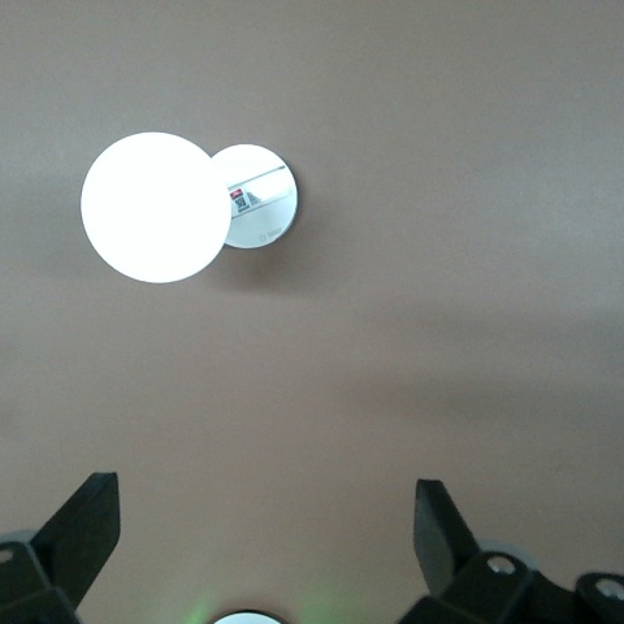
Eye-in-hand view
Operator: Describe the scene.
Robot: A bright white disc-like shape overlaps a smaller white round piece with a printed label, on a plain greyish-brown surface. Two dark gripper fingers reach in from the bottom corners, and there's a faint green glow near the bottom edge.
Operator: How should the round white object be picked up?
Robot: Gently, by its base
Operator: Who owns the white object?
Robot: Can't tell from the photo
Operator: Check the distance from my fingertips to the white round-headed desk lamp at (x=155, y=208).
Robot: 29.6 cm
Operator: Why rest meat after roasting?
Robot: Resting helps the meat keep its juices when it's sliced.
